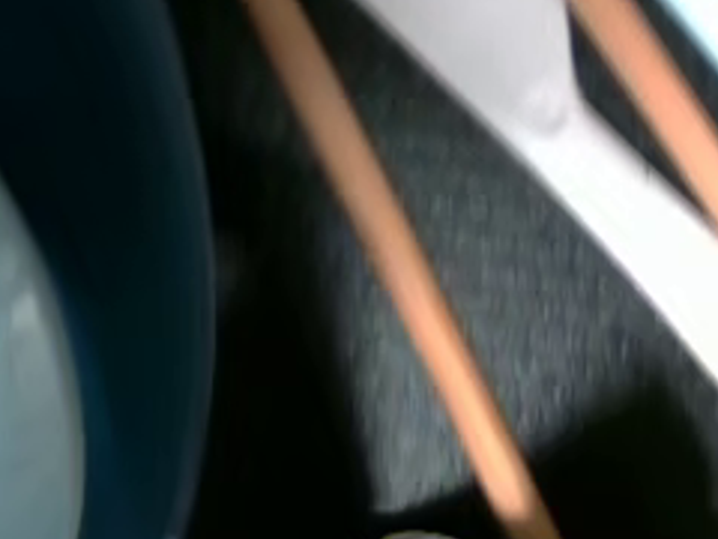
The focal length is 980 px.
Find the distance between the point at <330, 199> and the camera. [inches]
5.3 inches
Give me the range from the camera to the point at <644, 52>. [inches]
5.1 inches
Distance from camera to the point at <698, 318>: does it exceed 3 inches?
yep
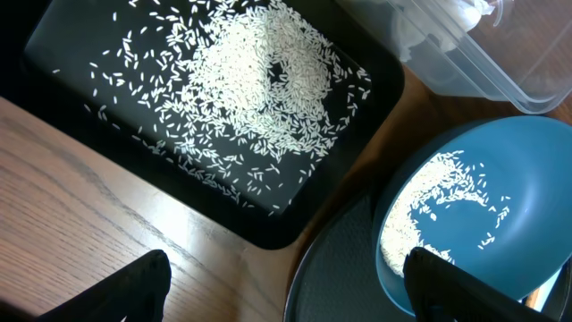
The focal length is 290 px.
Find the distance between the point at <234, 206> and the camera. [inches]
10.7 inches
Give me the range from the camera to the point at <61, 297>. [inches]
10.6 inches
Distance from camera to the point at <408, 222>: does it exceed 20 inches?
nope
